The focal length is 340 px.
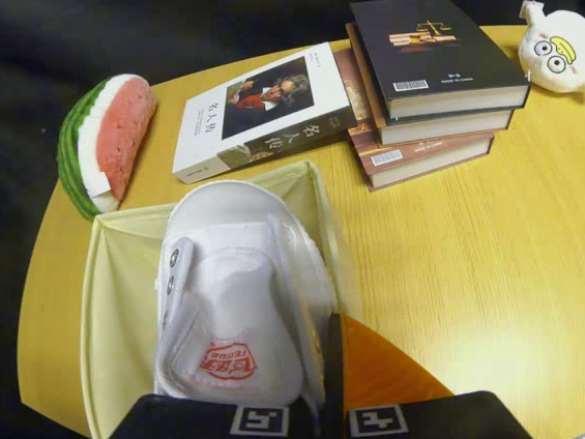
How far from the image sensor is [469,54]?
305 millimetres

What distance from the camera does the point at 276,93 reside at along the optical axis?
426 mm

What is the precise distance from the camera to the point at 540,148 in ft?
1.151

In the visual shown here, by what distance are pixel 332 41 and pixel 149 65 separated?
412 millimetres

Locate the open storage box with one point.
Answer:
(119,317)

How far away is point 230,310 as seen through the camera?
0.438ft

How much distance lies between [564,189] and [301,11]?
1.974 feet

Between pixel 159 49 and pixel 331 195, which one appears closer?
pixel 331 195

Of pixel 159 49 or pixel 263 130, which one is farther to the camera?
pixel 159 49

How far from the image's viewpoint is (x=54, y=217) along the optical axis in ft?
1.909

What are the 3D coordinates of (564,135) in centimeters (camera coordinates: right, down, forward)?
(37.6, -12.3, 34.5)

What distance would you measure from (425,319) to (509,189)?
0.661 feet

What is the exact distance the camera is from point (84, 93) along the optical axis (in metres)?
0.671

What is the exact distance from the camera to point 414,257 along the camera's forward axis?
1.112 ft

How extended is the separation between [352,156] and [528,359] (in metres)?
0.350

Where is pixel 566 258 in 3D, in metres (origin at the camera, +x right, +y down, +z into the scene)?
(0.299, 0.060, 0.283)

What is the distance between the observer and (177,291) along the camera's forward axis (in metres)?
0.141

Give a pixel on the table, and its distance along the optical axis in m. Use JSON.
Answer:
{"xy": [527, 264], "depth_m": 0.298}

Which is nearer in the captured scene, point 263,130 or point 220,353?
point 220,353
